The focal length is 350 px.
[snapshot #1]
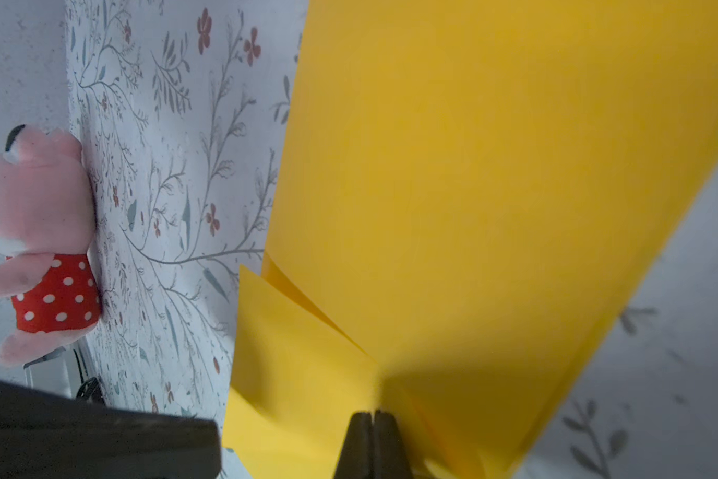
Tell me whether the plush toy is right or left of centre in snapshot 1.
Left
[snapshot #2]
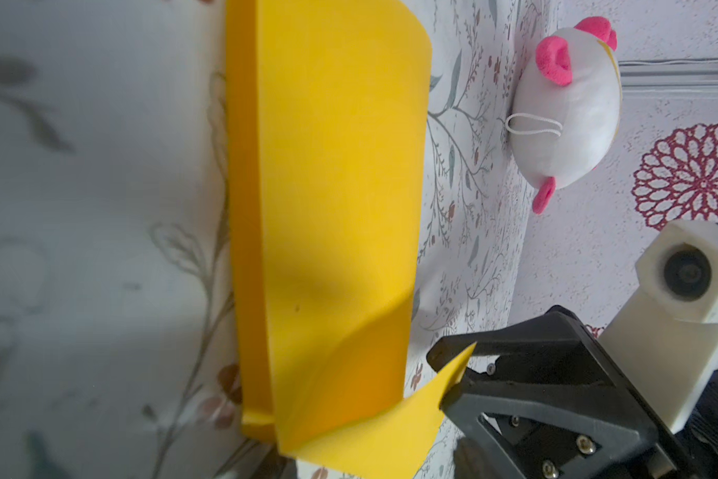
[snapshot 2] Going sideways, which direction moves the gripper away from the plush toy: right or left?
Left
